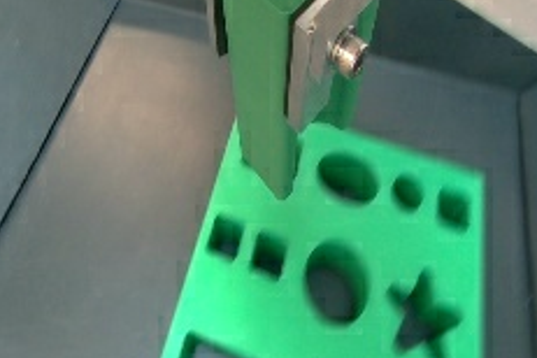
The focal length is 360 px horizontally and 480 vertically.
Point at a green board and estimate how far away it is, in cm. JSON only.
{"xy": [340, 308], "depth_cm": 33.1}
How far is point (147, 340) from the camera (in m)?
0.331
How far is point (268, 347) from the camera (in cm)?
27.9
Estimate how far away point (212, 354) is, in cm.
32.1
